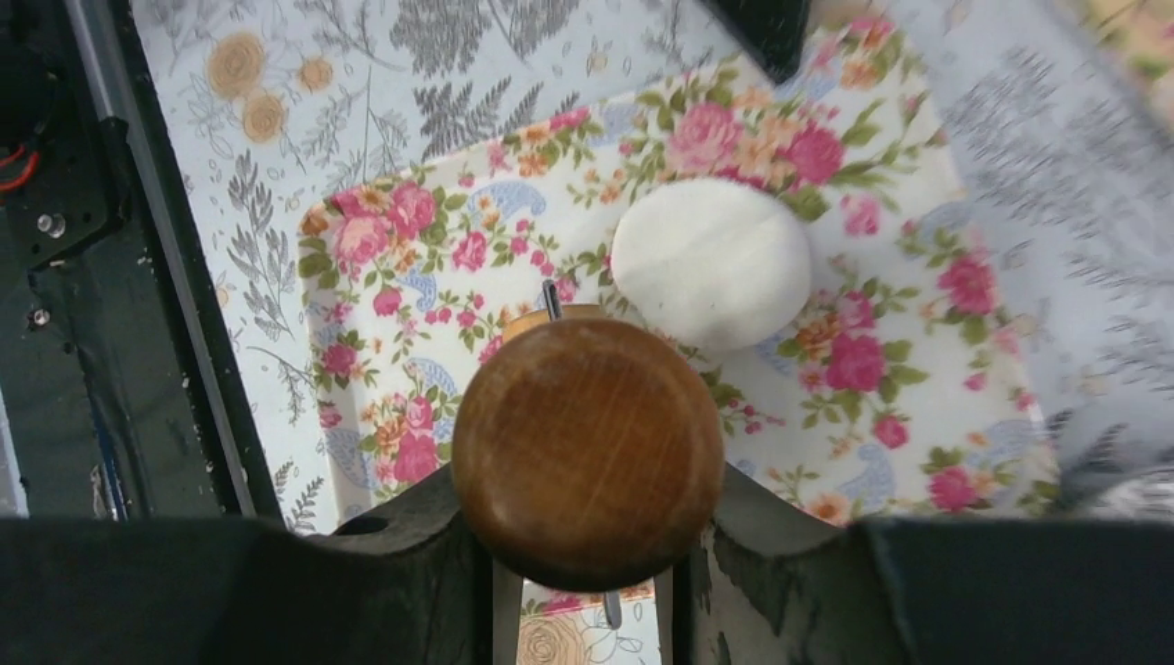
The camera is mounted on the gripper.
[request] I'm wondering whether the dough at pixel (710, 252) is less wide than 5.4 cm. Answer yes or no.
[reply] No
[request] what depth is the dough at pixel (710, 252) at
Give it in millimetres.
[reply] 261
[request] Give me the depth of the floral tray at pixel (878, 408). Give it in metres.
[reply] 0.243
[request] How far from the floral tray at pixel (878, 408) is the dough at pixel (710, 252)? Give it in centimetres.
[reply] 9.4
